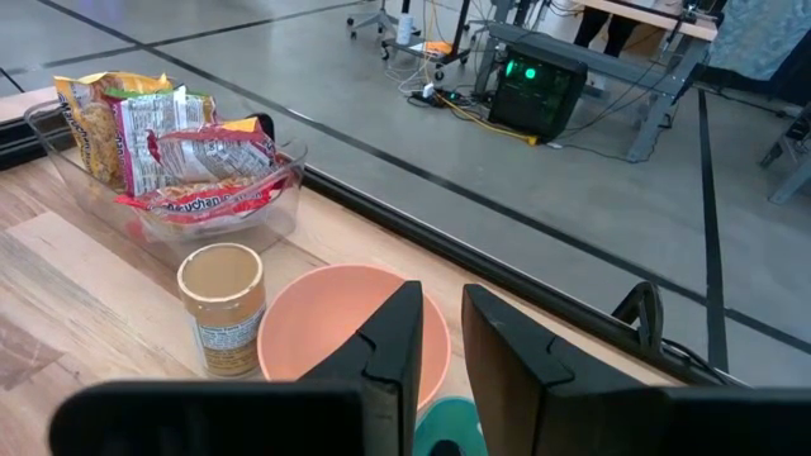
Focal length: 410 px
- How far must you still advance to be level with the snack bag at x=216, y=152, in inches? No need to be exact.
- Approximately 12 in.
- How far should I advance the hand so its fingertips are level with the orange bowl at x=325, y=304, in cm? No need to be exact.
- Approximately 23 cm.
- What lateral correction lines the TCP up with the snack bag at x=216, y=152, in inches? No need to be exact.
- 8 in left.
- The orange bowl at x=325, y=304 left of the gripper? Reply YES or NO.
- YES.
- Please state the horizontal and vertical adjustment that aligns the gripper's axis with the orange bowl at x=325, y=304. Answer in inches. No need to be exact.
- 3 in left; 6 in down.
